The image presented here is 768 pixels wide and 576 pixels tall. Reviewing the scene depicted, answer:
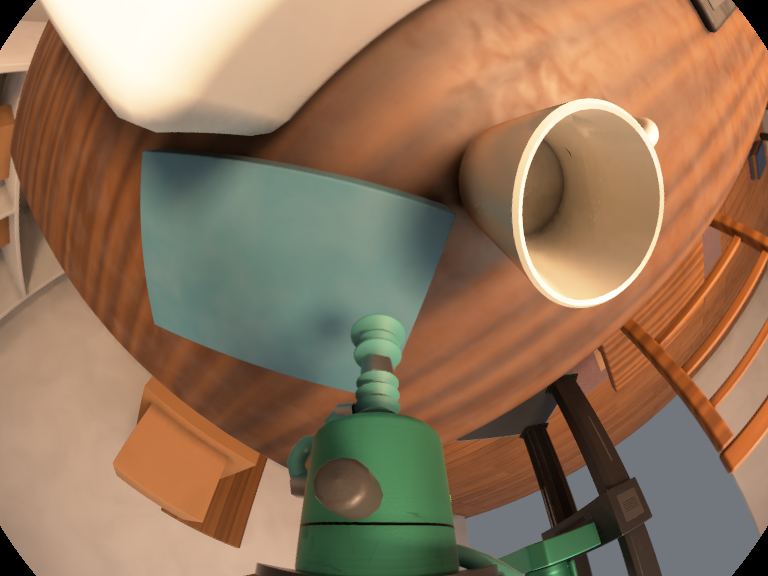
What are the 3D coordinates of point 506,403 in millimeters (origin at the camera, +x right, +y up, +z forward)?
(138, -130, 266)

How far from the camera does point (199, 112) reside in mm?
66

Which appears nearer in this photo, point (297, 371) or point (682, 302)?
point (297, 371)

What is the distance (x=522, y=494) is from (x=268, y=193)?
3533 mm

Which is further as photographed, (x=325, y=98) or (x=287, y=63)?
(x=325, y=98)

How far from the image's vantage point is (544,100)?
5.36 inches

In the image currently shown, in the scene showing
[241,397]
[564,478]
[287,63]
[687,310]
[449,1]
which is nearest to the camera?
[287,63]

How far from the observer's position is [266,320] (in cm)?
18.5

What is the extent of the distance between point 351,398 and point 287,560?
1.972 metres

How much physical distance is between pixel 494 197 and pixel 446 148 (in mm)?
79

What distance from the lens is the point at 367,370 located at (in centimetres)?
9.9

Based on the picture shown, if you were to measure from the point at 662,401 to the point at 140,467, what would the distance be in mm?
3810

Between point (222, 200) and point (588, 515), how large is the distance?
113.0cm

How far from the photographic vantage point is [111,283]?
0.705ft

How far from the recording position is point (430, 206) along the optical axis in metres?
0.147

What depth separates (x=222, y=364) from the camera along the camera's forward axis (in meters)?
0.254

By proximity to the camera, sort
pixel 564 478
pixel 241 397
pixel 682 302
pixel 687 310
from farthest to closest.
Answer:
pixel 564 478
pixel 682 302
pixel 687 310
pixel 241 397

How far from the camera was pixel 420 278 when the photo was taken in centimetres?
16.7

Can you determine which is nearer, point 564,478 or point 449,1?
point 449,1

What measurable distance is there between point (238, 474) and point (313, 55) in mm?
1957

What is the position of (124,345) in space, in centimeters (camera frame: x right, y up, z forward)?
(-37.6, -8.3, 26.1)

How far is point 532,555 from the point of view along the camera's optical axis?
16.46 inches

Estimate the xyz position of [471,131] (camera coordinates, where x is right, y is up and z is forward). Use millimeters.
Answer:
(58, 103, 153)
